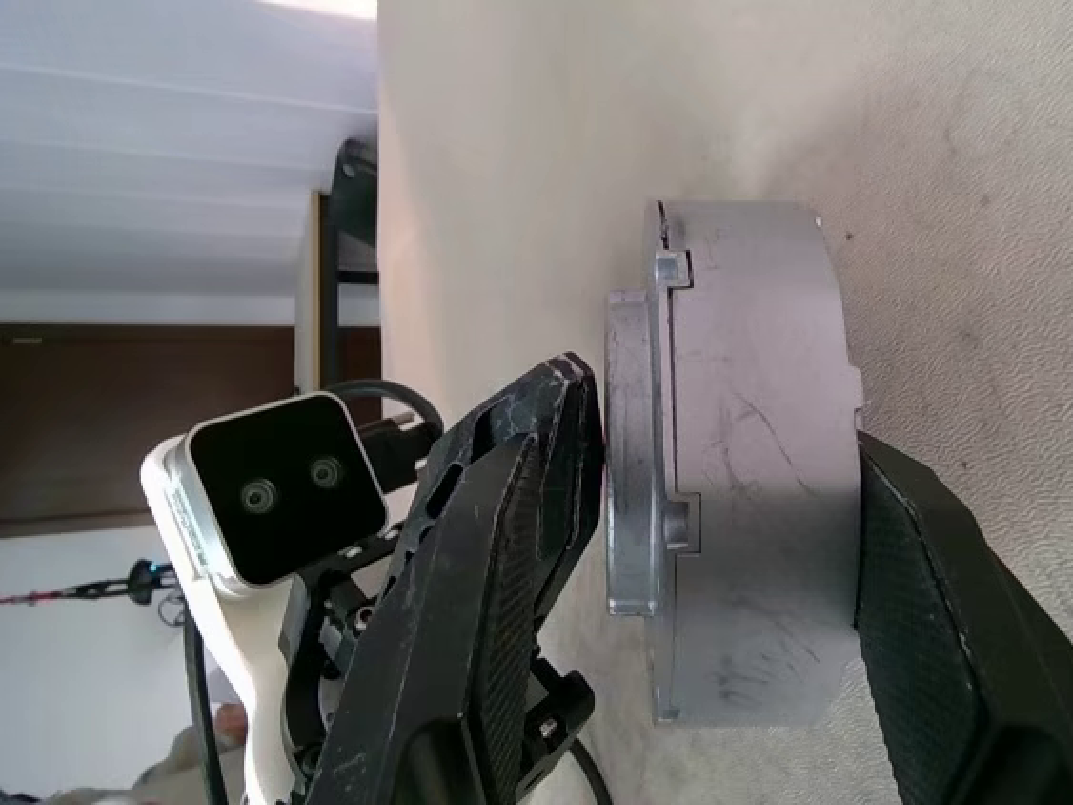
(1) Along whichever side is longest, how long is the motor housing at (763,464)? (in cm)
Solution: 6.7 centimetres
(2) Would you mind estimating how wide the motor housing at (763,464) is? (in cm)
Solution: 3.0 centimetres
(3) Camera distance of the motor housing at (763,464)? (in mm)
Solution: 82 millimetres
